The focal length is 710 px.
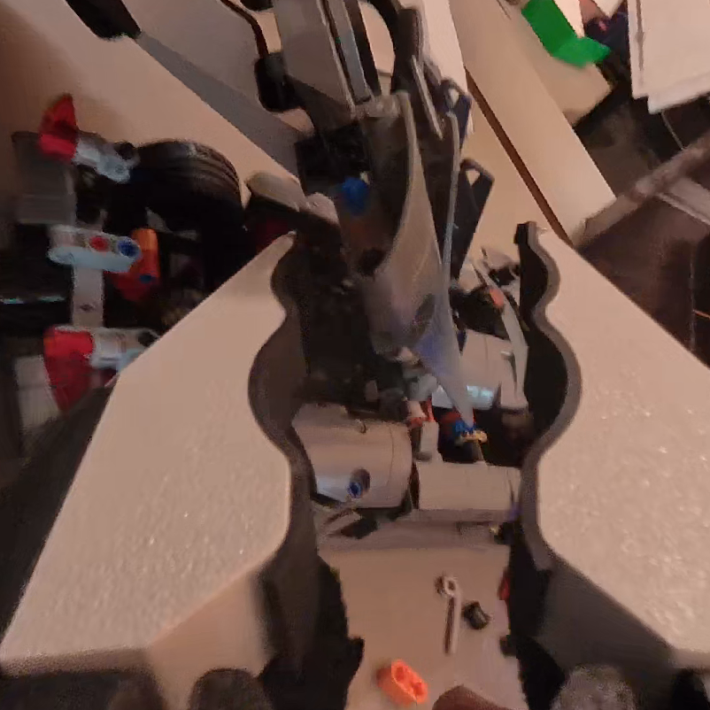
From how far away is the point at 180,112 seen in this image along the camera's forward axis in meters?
0.305

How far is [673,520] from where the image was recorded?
0.241 ft

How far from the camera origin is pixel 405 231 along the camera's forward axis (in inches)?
4.17

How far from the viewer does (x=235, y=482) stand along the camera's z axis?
0.081m
